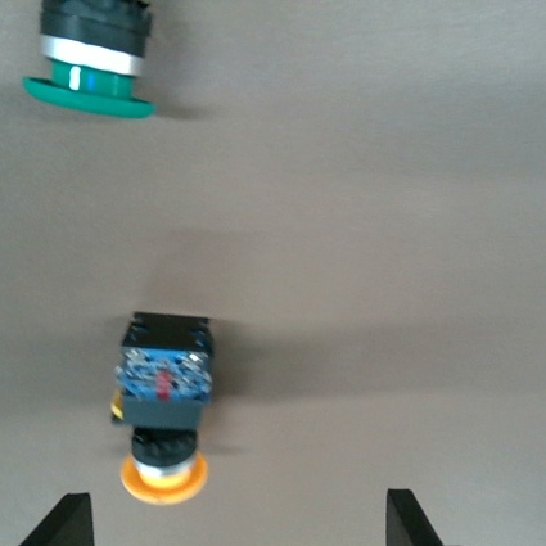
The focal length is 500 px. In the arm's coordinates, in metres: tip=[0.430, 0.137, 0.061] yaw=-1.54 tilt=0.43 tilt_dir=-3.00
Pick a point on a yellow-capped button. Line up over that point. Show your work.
Yellow-capped button: at (163, 400)
Where the gripper would land: (242, 374)
Offset right in the image ≈ -0.031 m
Offset up in the image ≈ 0.010 m (as if seen from straight overhead; perspective puts the point's pixel below the landing spot)
Image right, in the arm's axes = (cos(yaw), sin(yaw)) = (cos(-1.54), sin(-1.54)) = (0.031, -1.000)
Image up, in the arm's axes = (-sin(yaw), cos(yaw)) = (1.000, 0.031)
Move = offset right · image right + offset up · image up = -0.031 · (0.031, -1.000) + 0.010 · (1.000, 0.031) = (0.009, 0.031) m
Target = tip + move = (0.430, 0.137) + (0.009, 0.031) = (0.439, 0.168) m
Length of the move = √(0.009² + 0.031²) = 0.032 m
Lined up already (within 0.02 m)? 0.032 ≥ 0.02, so no
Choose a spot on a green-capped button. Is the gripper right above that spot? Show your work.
Green-capped button: at (90, 64)
Where the gripper would land: (242, 374)
Offset right in the image ≈ -0.036 m
Offset up in the image ≈ 0.128 m
Image right, in the arm's axes = (cos(yaw), sin(yaw)) = (cos(-1.54), sin(-1.54)) = (0.031, -1.000)
Image up, in the arm's axes = (-sin(yaw), cos(yaw)) = (1.000, 0.031)
Move = offset right · image right + offset up · image up = -0.036 · (0.031, -1.000) + 0.128 · (1.000, 0.031) = (0.127, 0.040) m
Target = tip + move = (0.430, 0.137) + (0.127, 0.040) = (0.557, 0.177) m
Length of the move = √(0.127² + 0.040²) = 0.133 m
Lined up (within 0.02 m)? 0.133 ≥ 0.02, so no
